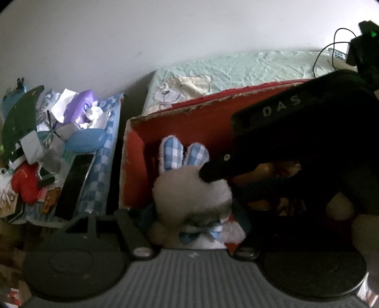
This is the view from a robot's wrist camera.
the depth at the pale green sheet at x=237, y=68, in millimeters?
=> 414 millimeters, roughly.
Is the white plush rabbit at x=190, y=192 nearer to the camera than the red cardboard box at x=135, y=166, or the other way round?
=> The white plush rabbit is in front.
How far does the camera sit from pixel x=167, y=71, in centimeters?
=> It's roughly 47.2 centimeters from the lens.
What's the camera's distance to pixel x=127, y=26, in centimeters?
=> About 37.2 centimeters from the camera.
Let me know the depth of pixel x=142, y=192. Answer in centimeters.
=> I'd estimate 15.3 centimeters.
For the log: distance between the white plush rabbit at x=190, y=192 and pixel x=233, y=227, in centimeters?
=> My estimate is 6.6 centimeters.
